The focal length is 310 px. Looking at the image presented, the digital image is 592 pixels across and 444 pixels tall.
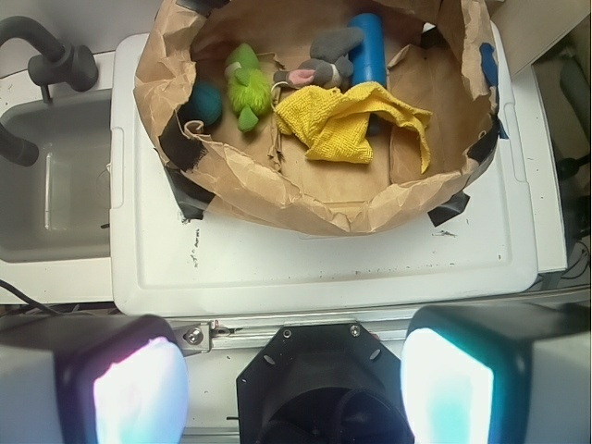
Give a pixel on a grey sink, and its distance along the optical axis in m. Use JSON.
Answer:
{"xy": [55, 176], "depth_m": 0.377}

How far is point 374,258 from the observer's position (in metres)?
0.279

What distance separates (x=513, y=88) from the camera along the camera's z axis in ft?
0.961

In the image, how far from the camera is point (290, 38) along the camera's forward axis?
0.297 m

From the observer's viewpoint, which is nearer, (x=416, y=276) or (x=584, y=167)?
(x=416, y=276)

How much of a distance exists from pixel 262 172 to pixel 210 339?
7.15 inches

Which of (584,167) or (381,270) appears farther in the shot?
(584,167)

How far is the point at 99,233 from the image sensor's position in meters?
0.369

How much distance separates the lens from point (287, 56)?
0.298m

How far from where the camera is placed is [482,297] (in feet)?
0.893

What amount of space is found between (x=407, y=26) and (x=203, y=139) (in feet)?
0.817

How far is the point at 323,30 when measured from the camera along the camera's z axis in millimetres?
295

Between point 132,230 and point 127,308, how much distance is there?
0.245 ft

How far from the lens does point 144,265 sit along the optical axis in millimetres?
290

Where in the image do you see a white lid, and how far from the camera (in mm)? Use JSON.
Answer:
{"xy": [324, 264], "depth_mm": 281}

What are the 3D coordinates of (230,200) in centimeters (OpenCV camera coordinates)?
(-3.1, -1.6, 18.8)

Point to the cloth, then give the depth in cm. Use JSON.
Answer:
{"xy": [347, 120], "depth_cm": 24.7}

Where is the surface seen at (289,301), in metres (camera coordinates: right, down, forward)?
(0.007, 0.068, 0.280)

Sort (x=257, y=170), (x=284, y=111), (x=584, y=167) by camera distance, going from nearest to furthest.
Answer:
1. (x=257, y=170)
2. (x=284, y=111)
3. (x=584, y=167)

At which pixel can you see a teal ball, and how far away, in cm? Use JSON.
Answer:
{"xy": [203, 103], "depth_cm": 26.3}

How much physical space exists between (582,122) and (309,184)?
800 millimetres
